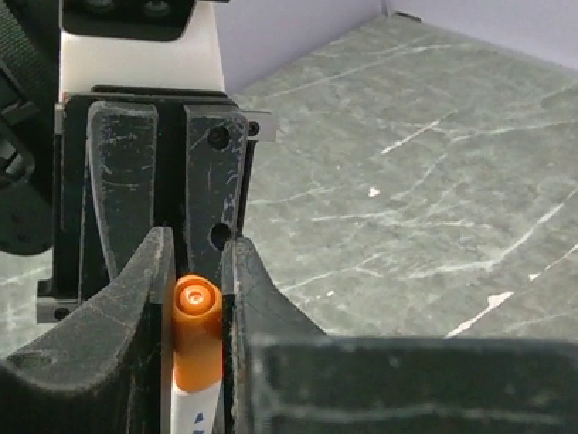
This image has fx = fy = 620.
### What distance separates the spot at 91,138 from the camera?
18.8 cm

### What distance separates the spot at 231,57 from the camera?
86.9 cm

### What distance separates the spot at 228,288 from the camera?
11.2 cm

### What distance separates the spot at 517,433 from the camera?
3.3 cm

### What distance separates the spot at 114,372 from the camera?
6.8 cm

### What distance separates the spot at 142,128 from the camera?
19.1 cm

